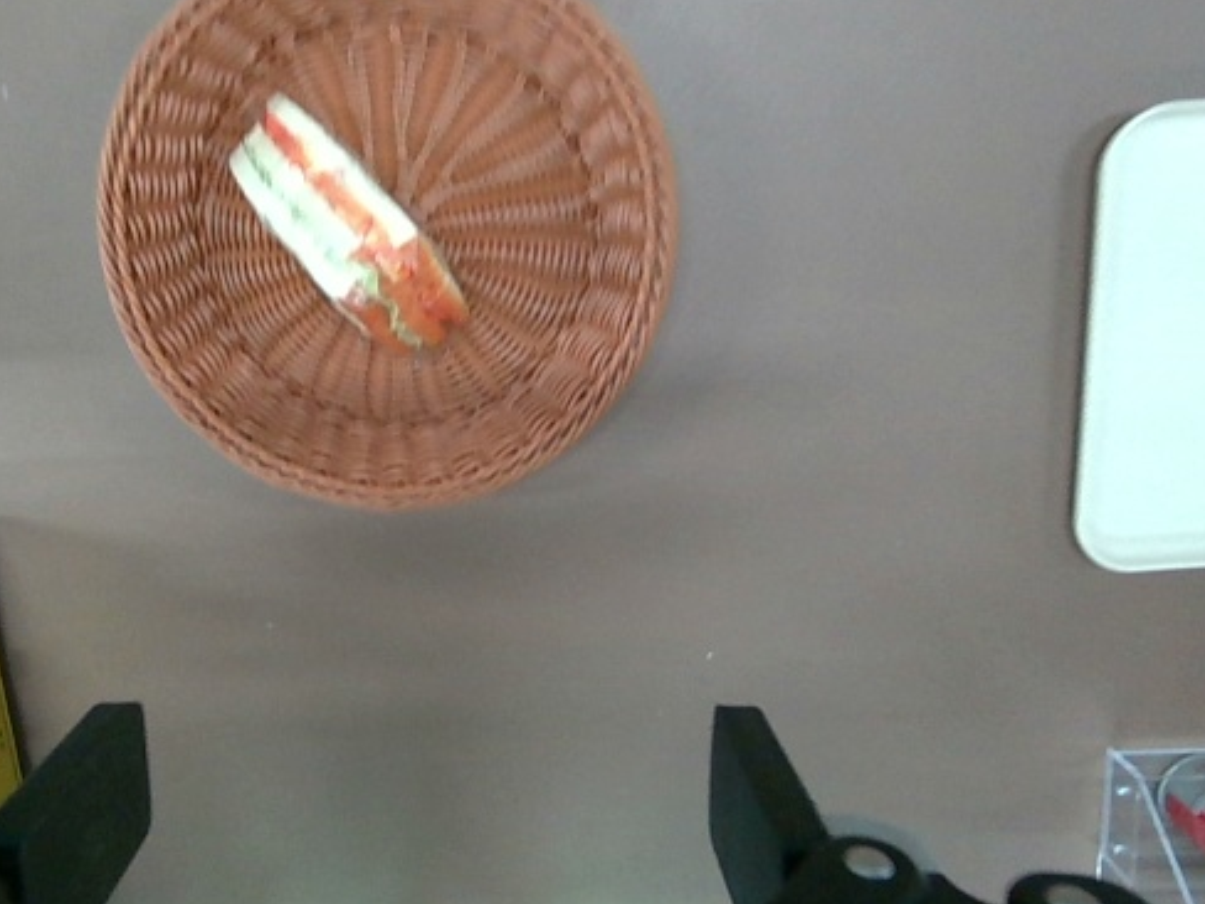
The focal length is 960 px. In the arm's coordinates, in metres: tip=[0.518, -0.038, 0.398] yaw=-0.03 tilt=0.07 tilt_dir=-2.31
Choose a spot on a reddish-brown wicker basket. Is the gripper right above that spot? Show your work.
Reddish-brown wicker basket: at (549, 342)
Going straight down, the gripper lands at: (512, 358)
Offset right in the picture ≈ 0.021 m
Offset up in the picture ≈ 0.009 m
Picture right, in the arm's axes = (cos(yaw), sin(yaw)) = (cos(-0.03), sin(-0.03)) = (1.000, -0.030)
Picture up, in the arm's axes = (-sin(yaw), cos(yaw)) = (0.030, 1.000)
Move = offset right × picture right + offset up × picture up = 0.021 × (1.000, -0.030) + 0.009 × (0.030, 1.000) = (0.021, 0.008) m
Target = tip + move = (0.518, -0.038) + (0.021, 0.008) = (0.539, -0.030) m
Distance to move = √(0.021² + 0.008²) = 0.022 m
Lined up (within 0.02 m)? 0.022 ≥ 0.02, so no
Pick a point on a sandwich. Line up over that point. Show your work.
Sandwich: at (351, 255)
Going straight down, the gripper lands at: (512, 358)
Offset right in the picture ≈ -0.066 m
Offset up in the picture ≈ 0.063 m
Picture right, in the arm's axes = (cos(yaw), sin(yaw)) = (cos(-0.03), sin(-0.03)) = (1.000, -0.030)
Picture up, in the arm's axes = (-sin(yaw), cos(yaw)) = (0.030, 1.000)
Move = offset right × picture right + offset up × picture up = -0.066 × (1.000, -0.030) + 0.063 × (0.030, 1.000) = (-0.064, 0.065) m
Target = tip + move = (0.518, -0.038) + (-0.064, 0.065) = (0.454, 0.027) m
Distance to move = √((-0.064)² + 0.065²) = 0.091 m
Lined up to begin with (within 0.02 m)? 0.091 ≥ 0.02, so no
